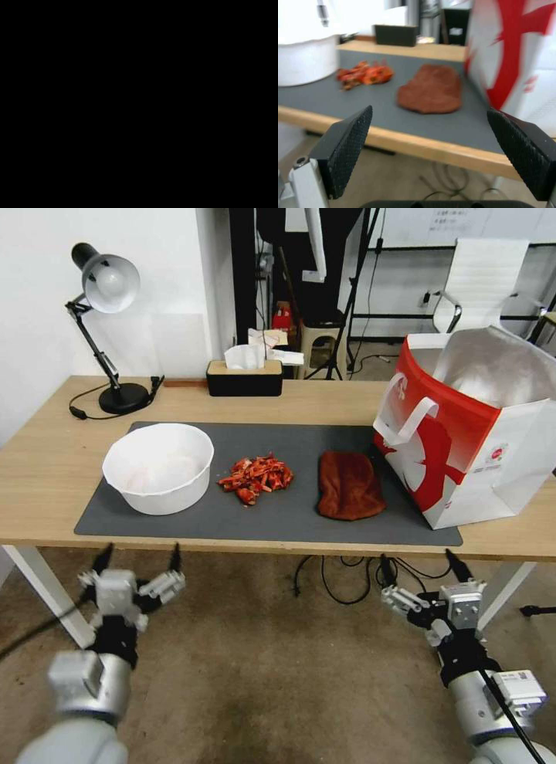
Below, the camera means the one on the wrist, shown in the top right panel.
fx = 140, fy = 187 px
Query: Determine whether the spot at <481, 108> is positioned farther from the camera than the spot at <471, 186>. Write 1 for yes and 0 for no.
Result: 0
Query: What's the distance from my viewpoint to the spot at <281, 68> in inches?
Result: The depth is 14.0 in.
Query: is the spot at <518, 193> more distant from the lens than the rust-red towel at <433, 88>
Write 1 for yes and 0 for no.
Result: 1
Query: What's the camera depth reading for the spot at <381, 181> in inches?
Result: Approximately 42.1 in.
